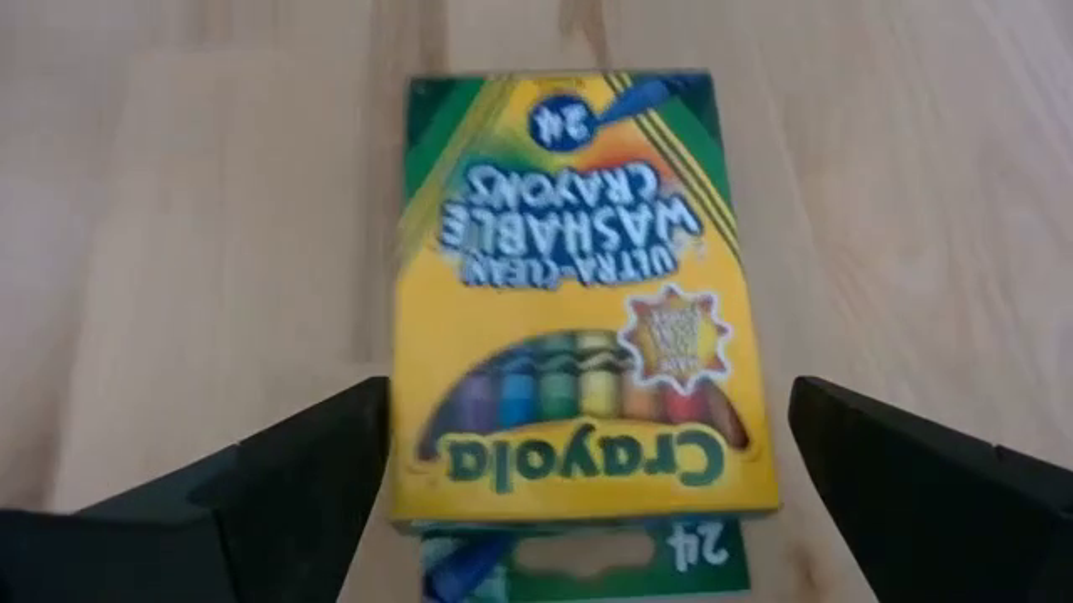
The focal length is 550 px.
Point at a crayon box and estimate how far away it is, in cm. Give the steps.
Pixel: (579, 392)
Edges: (397, 302), (747, 292)
Apparent size = √((747 - 397)² + (302 - 292)²) = 350 px
Actual size ≈ 6.9 cm
Distance = focal length · actual size / apparent size = 550 · 6.9 / 350 = 10.8 cm
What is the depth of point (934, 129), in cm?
15.4
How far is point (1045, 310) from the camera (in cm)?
13.7
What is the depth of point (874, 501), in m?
0.083
